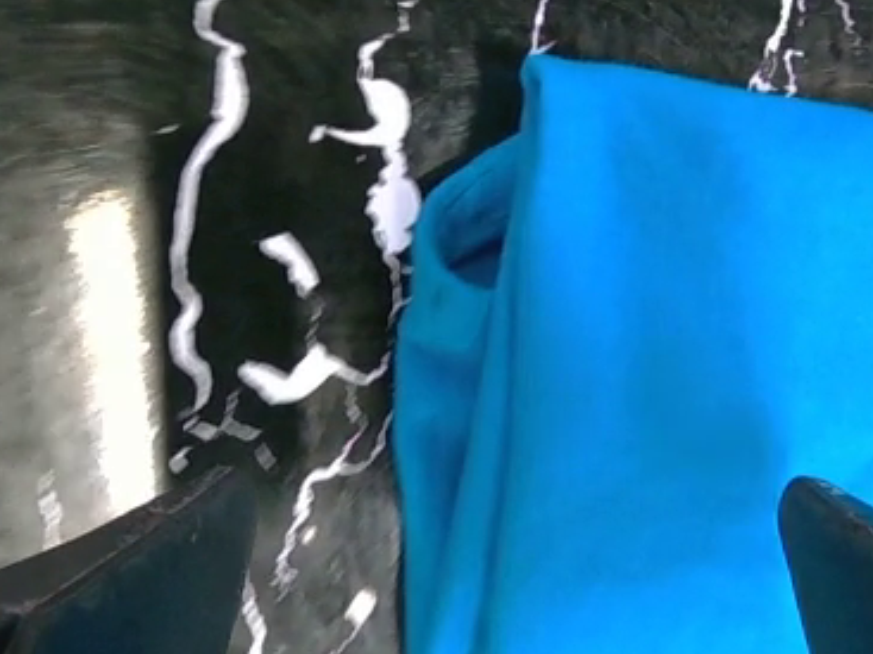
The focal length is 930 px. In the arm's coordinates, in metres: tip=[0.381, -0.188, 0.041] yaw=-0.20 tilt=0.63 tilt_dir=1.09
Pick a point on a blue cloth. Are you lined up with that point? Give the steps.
Blue cloth: pixel (698, 296)
Where the gripper would land if lowered straight down: (517, 502)
Gap right in the image ≈ 0.029 m
Gap up in the image ≈ 0.032 m
Image right, in the arm's axes = (cos(yaw), sin(yaw)) = (cos(-0.20), sin(-0.20)) = (0.980, -0.199)
Image up, in the arm's axes = (-sin(yaw), cos(yaw)) = (0.199, 0.980)
Move = gap right × image right + gap up × image up = 0.029 × (0.980, -0.199) + 0.032 × (0.199, 0.980) = (0.035, 0.026) m
Goal = tip + move = (0.381, -0.188) + (0.035, 0.026) = (0.416, -0.162) m
Distance to move = √(0.035² + 0.026²) = 0.044 m
Lined up (within 0.02 m)? 0.044 ≥ 0.02, so no
